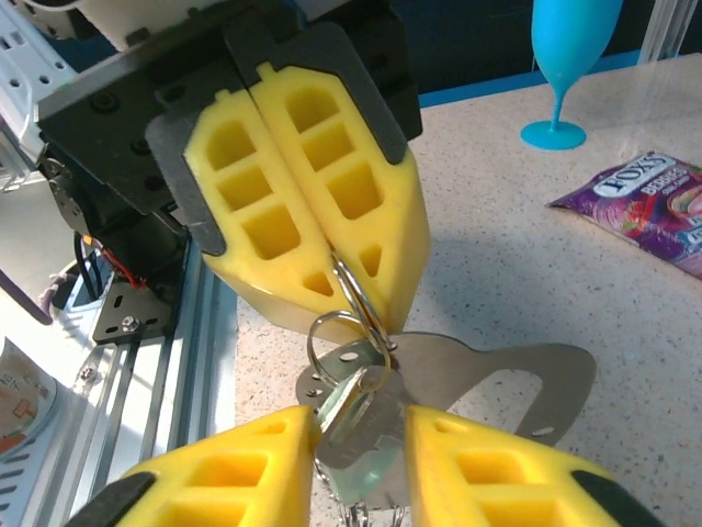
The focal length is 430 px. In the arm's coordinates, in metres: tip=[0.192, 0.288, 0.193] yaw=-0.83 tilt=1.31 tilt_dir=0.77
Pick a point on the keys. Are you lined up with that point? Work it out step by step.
Keys: pixel (355, 412)
Where the gripper would land if lowered vertically: (359, 427)
Error right in the picture ≈ 0.000 m
Error up in the picture ≈ 0.001 m
Picture right, in the arm's axes = (cos(yaw), sin(yaw)) = (cos(-0.83), sin(-0.83)) = (0.675, -0.738)
Picture up, in the arm's axes = (-sin(yaw), cos(yaw)) = (0.738, 0.675)
Move = error right · picture right + error up · picture up = 0.000 · (0.675, -0.738) + 0.001 · (0.738, 0.675) = (0.001, 0.001) m
Goal = tip + move = (0.192, 0.288) + (0.001, 0.001) = (0.193, 0.289) m
Distance to move = √(0.001² + 0.001²) = 0.001 m
Lined up (within 0.02 m)? 0.001 < 0.02, so yes
